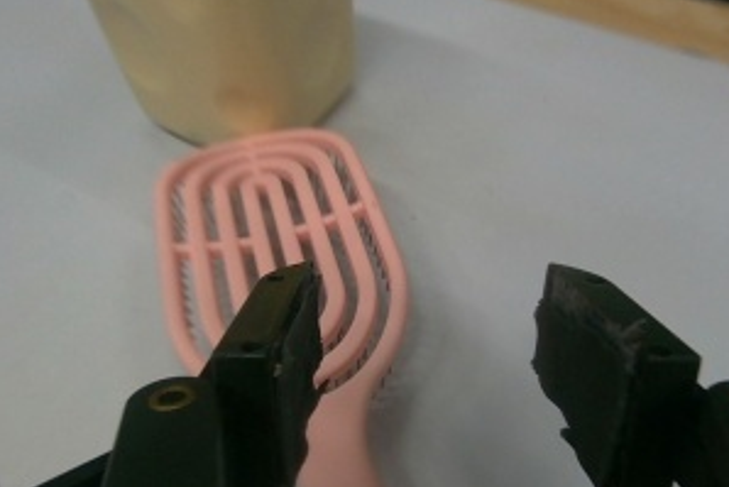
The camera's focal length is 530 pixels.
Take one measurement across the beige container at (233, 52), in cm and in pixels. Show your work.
Physical size: about 9.8 cm
Edges: (121, 64), (353, 64)
Size in the image = 353 - 121 = 232 px
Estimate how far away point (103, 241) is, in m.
0.21
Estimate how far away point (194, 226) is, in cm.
17.4
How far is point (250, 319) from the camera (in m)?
0.08
